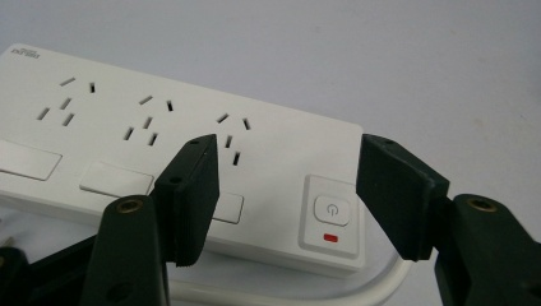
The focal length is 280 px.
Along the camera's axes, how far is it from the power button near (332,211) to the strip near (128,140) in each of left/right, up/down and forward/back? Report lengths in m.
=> Left by 0.102 metres; up by 0.034 metres; forward by 0.006 metres.
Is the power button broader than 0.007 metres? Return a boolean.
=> True
